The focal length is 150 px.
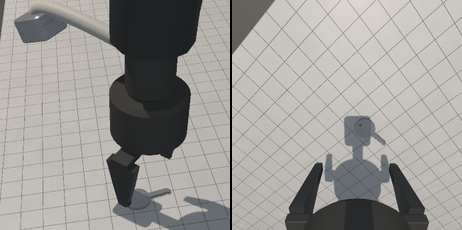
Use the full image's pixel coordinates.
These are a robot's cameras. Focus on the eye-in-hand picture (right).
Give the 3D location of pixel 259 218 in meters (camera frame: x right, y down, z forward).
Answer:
(-0.155, 0.185, 0.275)

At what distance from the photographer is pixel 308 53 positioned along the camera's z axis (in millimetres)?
176

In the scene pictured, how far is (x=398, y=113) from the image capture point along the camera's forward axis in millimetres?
191

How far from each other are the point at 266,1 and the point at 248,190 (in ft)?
3.015

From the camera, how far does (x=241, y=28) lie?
0.839m

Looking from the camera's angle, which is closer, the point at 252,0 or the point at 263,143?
the point at 263,143

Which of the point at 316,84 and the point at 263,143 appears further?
the point at 263,143

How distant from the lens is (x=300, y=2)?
15.9cm

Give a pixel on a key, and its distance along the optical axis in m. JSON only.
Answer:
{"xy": [367, 130], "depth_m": 0.198}

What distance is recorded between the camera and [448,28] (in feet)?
0.510

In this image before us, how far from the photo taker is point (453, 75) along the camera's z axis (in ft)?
0.559

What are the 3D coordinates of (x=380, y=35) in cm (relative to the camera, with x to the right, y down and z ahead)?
(3.8, -8.8, 16.3)

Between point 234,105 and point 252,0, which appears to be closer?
point 234,105

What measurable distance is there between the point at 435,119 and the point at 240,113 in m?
0.261

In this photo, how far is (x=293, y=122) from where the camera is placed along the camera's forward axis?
0.678 feet

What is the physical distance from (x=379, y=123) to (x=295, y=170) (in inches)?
5.84

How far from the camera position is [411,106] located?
0.612 feet

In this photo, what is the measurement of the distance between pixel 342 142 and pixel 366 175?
6.7 centimetres
